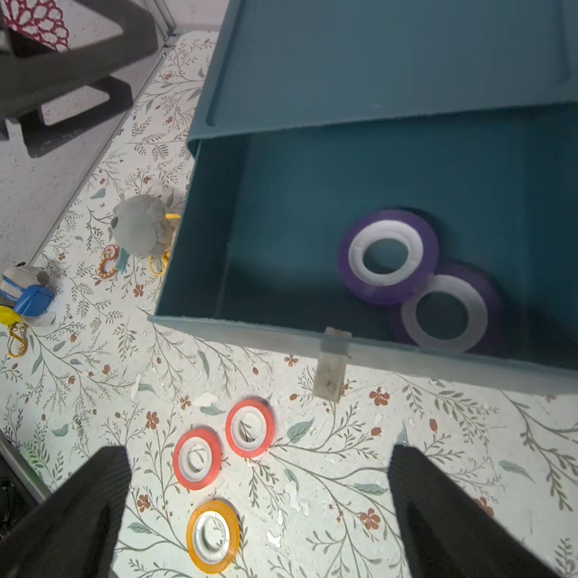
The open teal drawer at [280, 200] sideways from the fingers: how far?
right by 14 mm
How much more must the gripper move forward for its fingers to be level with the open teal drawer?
around 171 mm
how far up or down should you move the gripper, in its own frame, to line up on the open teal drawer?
up by 33 mm
